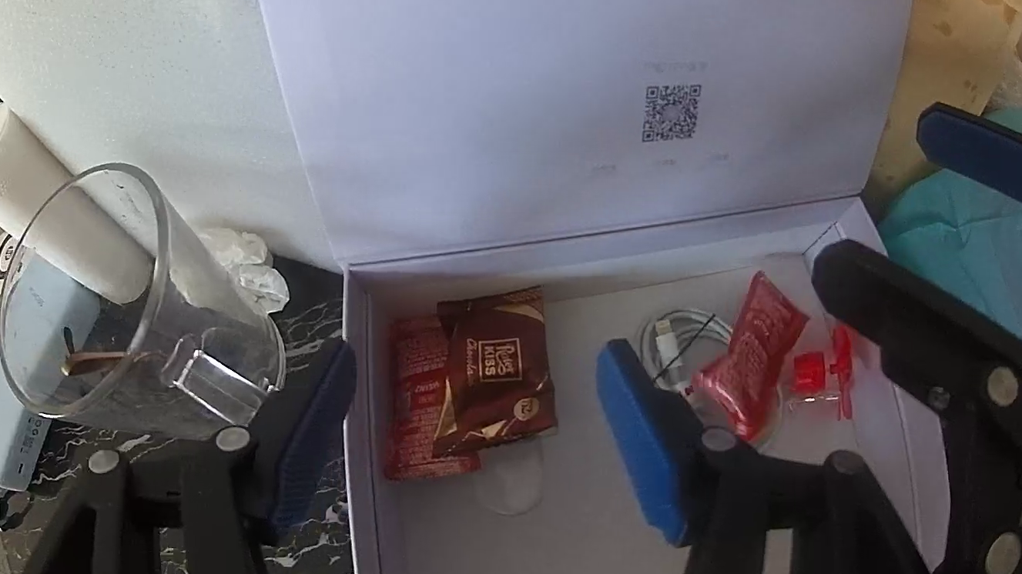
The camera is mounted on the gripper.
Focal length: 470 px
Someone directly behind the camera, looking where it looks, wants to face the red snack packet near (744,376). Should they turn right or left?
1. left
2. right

2

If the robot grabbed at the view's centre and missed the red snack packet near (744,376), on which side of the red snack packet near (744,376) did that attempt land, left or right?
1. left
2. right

1

